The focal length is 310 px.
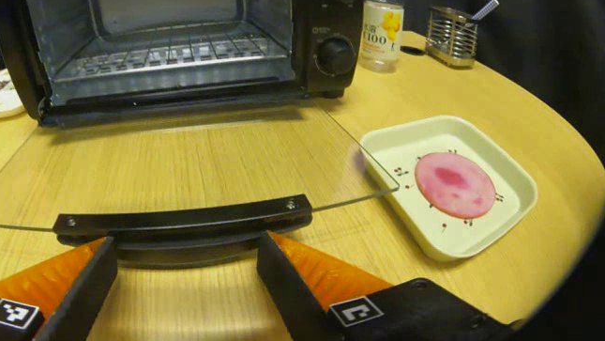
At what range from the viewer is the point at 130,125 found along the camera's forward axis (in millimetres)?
253

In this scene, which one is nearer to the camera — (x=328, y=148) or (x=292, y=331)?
(x=292, y=331)

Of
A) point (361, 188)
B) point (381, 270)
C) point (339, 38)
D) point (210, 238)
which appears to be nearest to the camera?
point (210, 238)

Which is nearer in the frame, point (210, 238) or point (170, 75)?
point (210, 238)

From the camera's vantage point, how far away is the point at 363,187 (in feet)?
0.737

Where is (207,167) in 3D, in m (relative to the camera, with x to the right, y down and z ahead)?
(-0.072, -0.002, 0.222)

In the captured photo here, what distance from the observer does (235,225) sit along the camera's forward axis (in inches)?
5.81

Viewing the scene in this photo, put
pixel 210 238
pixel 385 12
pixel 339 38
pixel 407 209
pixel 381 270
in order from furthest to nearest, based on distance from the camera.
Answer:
pixel 385 12 → pixel 339 38 → pixel 407 209 → pixel 381 270 → pixel 210 238

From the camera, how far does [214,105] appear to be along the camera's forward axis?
25.8cm

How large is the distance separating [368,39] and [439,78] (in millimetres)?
137

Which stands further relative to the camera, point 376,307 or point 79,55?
point 79,55

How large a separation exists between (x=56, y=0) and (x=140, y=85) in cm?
15.3

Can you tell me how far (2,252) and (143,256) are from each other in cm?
10.9

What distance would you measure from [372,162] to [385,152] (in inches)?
1.07

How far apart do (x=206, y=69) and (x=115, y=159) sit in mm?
132

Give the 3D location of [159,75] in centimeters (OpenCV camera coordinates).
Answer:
(-13.3, -10.2, 24.8)

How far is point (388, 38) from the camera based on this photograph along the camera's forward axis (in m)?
0.368

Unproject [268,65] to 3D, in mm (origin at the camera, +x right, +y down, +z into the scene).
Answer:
(-29, -115, 275)

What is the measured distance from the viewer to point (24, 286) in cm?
6.8

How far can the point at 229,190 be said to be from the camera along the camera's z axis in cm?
20.7

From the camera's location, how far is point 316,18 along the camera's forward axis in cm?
23.2

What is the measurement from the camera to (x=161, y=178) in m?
0.206

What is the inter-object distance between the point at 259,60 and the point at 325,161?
0.422 ft
